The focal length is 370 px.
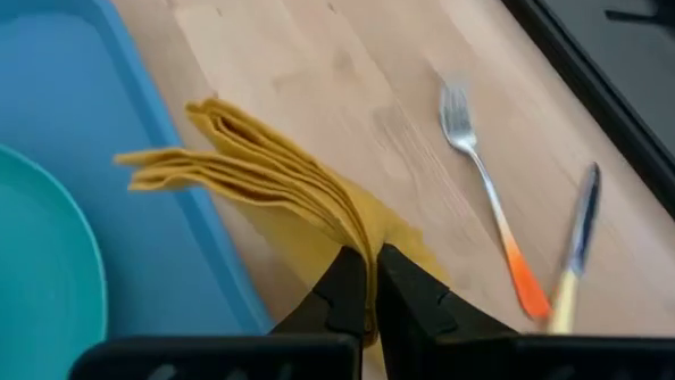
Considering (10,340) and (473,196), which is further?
(473,196)

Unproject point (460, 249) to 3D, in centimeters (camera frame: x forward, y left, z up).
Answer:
(28.2, -9.4, -4.6)

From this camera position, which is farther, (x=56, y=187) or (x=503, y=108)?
(x=503, y=108)

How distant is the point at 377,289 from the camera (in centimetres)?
9.0

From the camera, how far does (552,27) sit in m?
0.348

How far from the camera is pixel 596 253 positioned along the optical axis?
0.297 meters

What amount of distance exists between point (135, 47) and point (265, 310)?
23.7 cm

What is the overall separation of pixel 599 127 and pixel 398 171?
0.659 feet

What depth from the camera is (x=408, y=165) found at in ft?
0.981

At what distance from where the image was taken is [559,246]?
0.295m

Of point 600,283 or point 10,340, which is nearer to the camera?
point 10,340

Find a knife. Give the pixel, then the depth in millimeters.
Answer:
(576,246), 296 millimeters

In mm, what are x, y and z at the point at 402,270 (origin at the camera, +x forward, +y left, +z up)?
(86, -15, -19)

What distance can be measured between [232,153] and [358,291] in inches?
2.89

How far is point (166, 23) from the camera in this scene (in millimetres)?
310

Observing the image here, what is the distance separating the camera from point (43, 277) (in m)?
0.225

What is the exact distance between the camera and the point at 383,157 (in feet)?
0.978

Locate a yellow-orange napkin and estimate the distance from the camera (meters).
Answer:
(283, 183), 0.114 meters

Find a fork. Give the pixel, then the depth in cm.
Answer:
[485,183], 30.3 cm

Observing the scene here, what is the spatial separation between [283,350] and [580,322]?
317 mm
